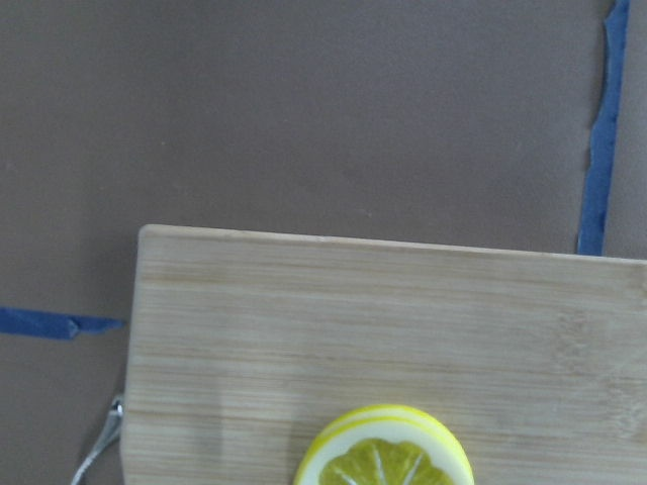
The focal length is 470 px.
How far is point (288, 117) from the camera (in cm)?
18.4
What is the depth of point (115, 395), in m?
0.181
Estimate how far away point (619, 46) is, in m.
0.185
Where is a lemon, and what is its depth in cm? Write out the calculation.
Pixel: (385, 444)
Opposite edges: (311, 445), (459, 445)
Size in the image = 459 - 311 = 148 px
Physical size ≈ 4.8 cm
Depth = focal length · physical size / size in the image = 470 · 4.8 / 148 = 15.2 cm
